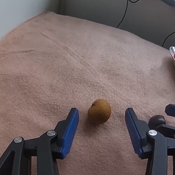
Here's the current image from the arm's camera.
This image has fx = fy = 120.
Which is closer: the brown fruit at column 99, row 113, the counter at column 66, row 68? The brown fruit is in front.
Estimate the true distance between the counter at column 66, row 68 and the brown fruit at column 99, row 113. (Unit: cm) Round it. Around 9 centimetres, point to point.
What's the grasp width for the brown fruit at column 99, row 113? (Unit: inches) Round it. 1 inch or so.
